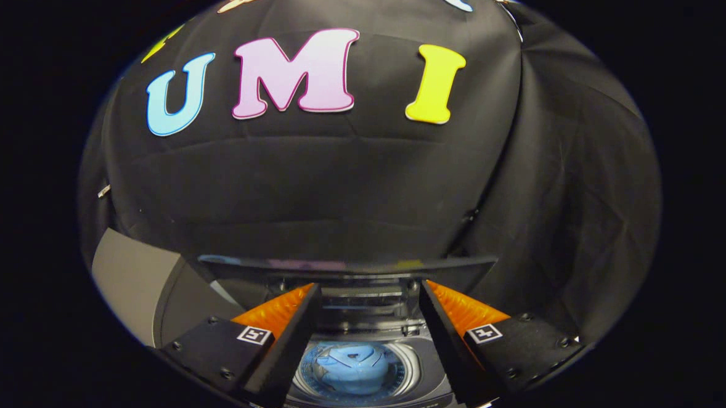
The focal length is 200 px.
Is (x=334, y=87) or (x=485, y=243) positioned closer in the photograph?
(x=334, y=87)

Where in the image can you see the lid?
(349, 269)

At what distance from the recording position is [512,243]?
1.926 ft

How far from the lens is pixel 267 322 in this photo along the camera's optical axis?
0.082 m

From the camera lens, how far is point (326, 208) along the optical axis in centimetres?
68.7

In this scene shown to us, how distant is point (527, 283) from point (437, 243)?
0.506 metres

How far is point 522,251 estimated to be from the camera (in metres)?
0.536

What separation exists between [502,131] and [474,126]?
136mm

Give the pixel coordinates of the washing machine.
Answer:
(427, 362)

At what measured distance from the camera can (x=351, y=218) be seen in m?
0.731

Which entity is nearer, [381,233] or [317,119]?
[317,119]

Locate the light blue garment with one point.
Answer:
(350, 368)

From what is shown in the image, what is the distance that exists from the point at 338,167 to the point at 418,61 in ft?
1.445

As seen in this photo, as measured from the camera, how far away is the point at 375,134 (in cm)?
53.7

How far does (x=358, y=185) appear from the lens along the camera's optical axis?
0.645 m

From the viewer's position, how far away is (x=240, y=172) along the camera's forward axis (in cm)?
54.6

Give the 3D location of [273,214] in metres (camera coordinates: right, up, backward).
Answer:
(-0.325, -0.045, -0.672)

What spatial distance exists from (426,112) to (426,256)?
79.0 centimetres

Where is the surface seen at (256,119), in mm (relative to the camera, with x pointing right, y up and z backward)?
(-307, 270, -453)

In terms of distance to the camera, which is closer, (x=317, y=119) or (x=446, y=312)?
(x=446, y=312)
